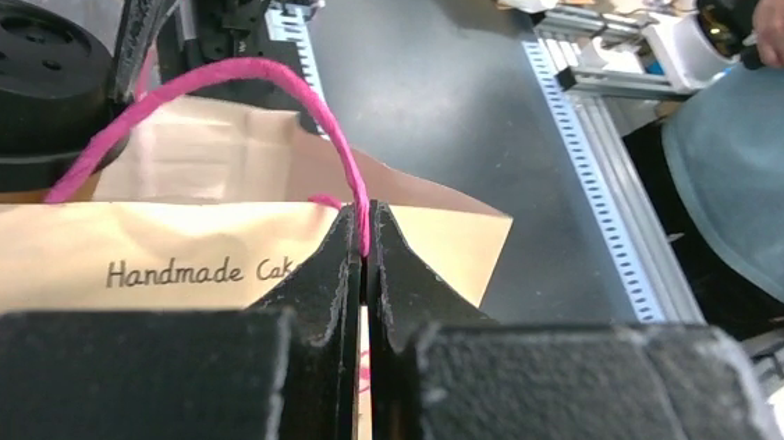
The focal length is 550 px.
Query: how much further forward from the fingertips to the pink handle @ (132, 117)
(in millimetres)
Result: Looks like 25 mm.
